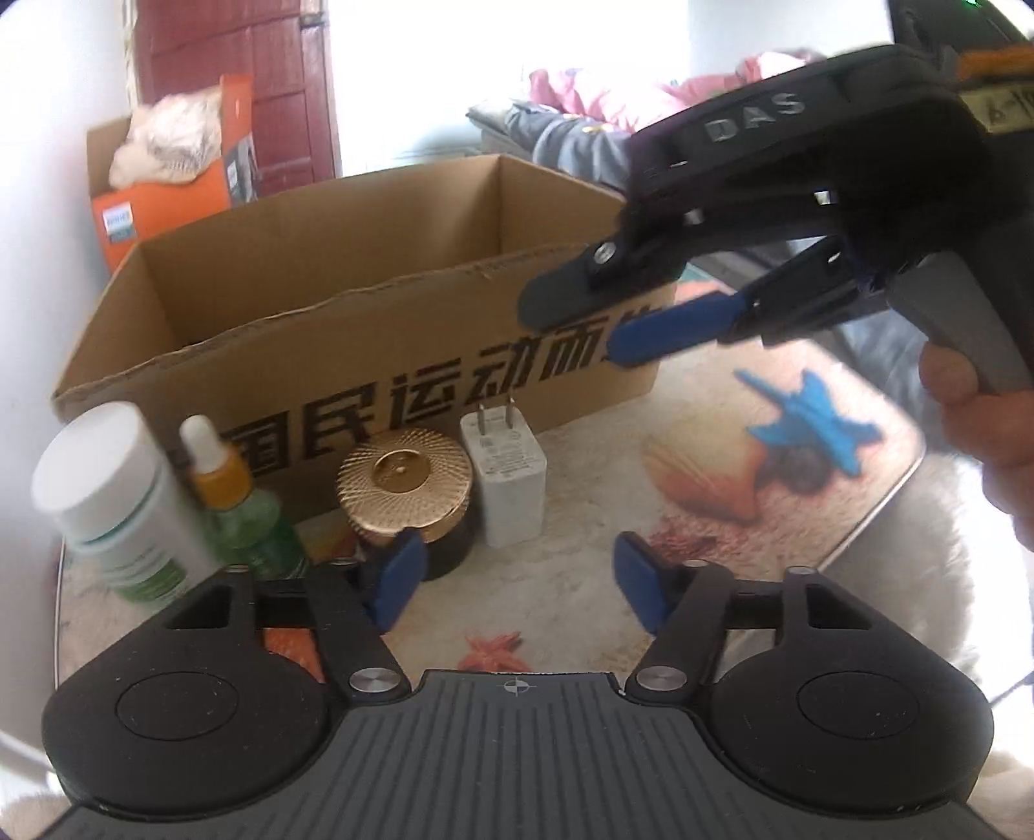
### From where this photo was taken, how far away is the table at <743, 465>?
The table at <743, 465> sits about 25.7 centimetres away.

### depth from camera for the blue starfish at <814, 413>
It's 29.5 centimetres away.

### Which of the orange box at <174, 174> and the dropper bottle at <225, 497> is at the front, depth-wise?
Looks like the dropper bottle.

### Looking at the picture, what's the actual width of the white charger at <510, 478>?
About 2.9 centimetres.

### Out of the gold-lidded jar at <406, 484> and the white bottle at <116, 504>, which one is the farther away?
Farther: the gold-lidded jar

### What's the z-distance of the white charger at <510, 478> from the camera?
18.7 centimetres, roughly.

